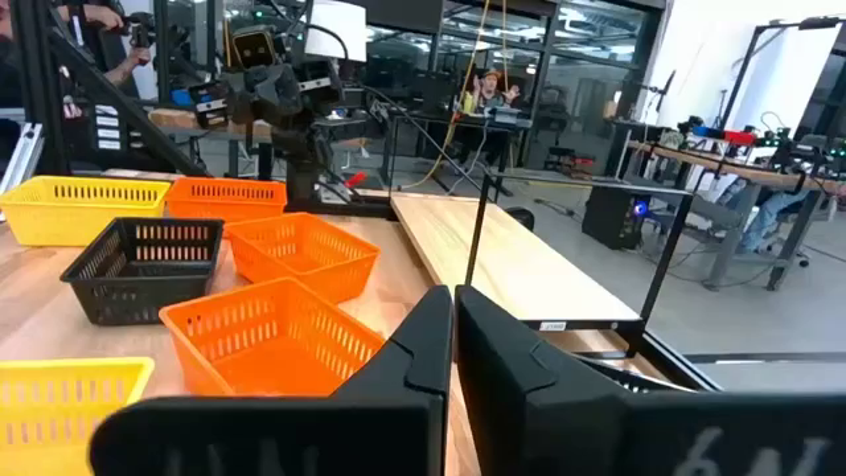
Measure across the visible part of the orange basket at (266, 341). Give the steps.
Real size: about 14.4 cm
Opposite edges: (172, 337), (380, 337)
Apparent size = 380 - 172 = 208 px
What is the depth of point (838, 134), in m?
2.911
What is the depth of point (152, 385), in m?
0.315
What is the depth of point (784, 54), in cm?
328.1
